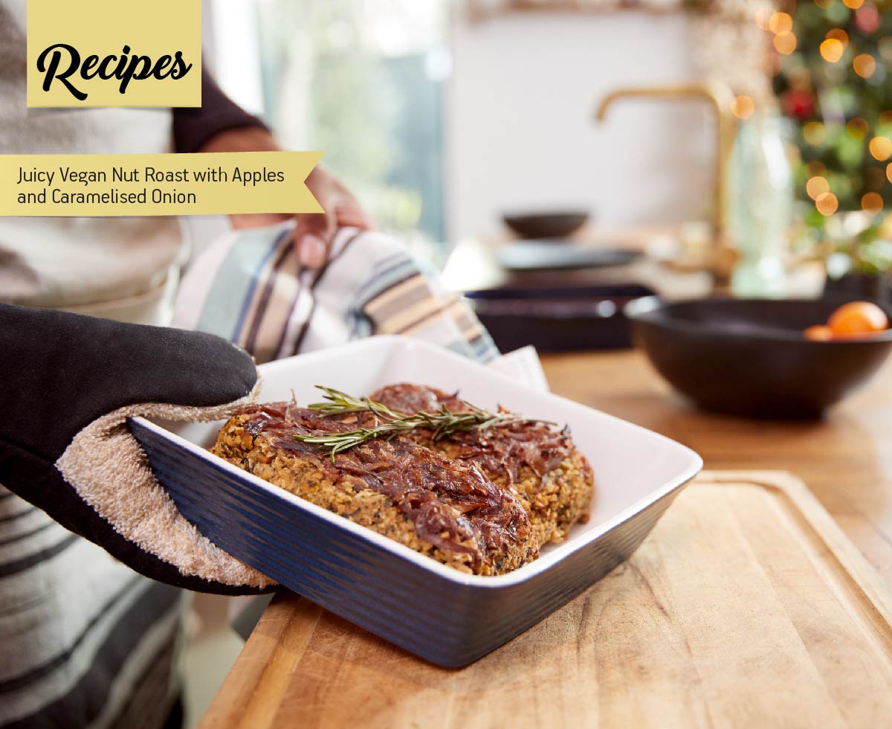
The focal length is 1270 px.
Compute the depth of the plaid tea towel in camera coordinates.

About 94.4 cm.

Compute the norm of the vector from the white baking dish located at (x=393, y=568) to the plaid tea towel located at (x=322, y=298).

About 32.4 cm.

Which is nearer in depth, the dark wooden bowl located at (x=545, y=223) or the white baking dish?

The white baking dish.

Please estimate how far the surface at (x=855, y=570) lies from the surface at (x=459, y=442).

About 25.4 cm.

